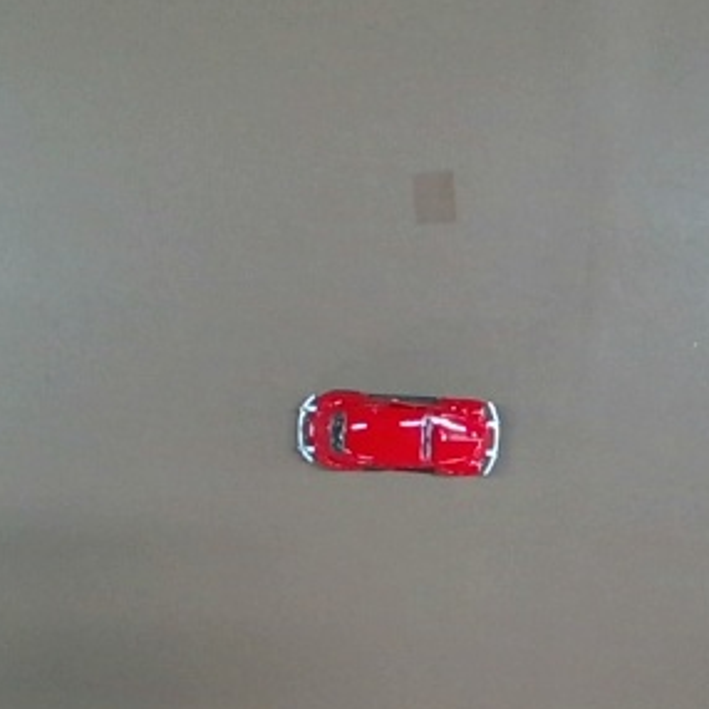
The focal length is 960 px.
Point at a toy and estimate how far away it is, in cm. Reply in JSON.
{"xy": [397, 435], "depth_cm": 55.6}
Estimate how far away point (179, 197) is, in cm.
56.2
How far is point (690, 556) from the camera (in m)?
0.592
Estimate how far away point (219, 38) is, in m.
0.552
